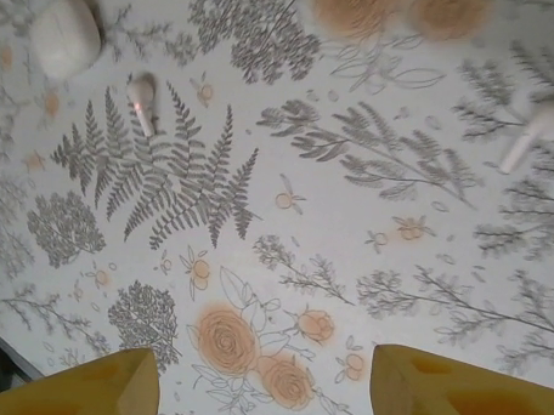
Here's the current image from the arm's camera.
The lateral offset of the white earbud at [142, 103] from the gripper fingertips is 6.6 centimetres left.
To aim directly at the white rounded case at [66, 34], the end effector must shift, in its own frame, up.
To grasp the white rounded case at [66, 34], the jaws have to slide left.
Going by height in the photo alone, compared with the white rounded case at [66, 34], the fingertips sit lower.
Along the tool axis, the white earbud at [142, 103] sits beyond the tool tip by 19.6 centimetres.
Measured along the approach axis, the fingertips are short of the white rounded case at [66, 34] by 22.3 centimetres.
